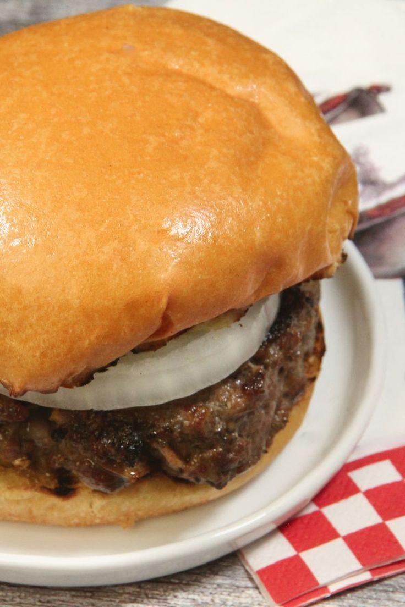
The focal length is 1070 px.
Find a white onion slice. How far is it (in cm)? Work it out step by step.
Pixel: (171, 364)
Opposite edges: (21, 398), (275, 315)
Apparent size = √((275 - 21)² + (398 - 315)²) = 267 px
True size ≈ 7.2 cm
Depth = focal length × true size / apparent size = 1070 × 7.2 / 267 = 28.9 cm
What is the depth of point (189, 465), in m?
0.29
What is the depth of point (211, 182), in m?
0.27
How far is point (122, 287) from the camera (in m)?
0.26
